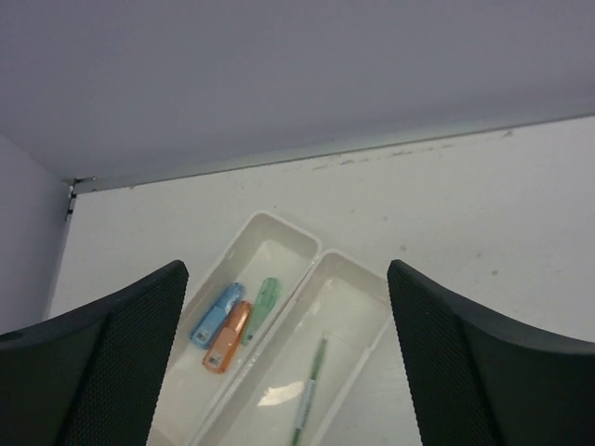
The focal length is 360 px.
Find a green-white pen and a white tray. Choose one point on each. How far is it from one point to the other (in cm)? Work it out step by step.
Green-white pen: at (309, 394), depth ≈ 38.3 cm
White tray: at (341, 299), depth ≈ 42.8 cm
Offset in the image plane ≈ 10.0 cm
Depth offset = 42.8 - 38.3 = 4.5 cm
Total distance = √(offset in the image plane² + depth offset²) = √(10.0² + 4.5²) = 11.0 cm
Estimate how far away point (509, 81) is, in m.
0.479
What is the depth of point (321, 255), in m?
0.397
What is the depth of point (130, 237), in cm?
50.9
